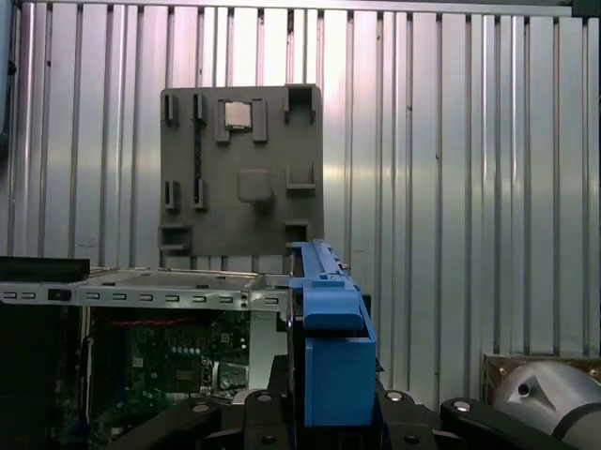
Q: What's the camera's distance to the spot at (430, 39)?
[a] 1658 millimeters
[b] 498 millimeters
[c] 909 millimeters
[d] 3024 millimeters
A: [b]
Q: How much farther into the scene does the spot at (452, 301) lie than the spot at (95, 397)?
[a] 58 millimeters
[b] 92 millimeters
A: [b]
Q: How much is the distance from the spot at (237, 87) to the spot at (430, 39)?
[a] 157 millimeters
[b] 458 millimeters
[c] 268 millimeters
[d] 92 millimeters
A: [c]
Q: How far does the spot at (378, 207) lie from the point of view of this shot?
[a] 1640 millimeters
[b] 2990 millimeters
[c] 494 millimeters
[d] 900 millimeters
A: [c]
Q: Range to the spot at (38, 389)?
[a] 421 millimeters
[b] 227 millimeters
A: [a]
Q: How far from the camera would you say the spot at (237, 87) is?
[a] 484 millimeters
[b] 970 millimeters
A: [a]
